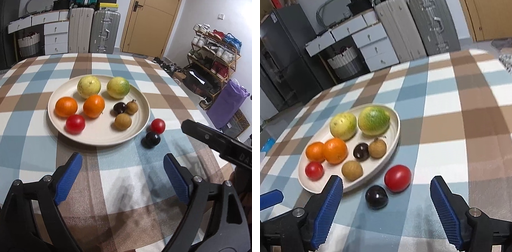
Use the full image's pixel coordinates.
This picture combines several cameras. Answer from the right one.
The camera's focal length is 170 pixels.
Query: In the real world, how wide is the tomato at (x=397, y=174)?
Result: 0.033m.
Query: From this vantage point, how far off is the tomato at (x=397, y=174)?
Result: 0.186m.
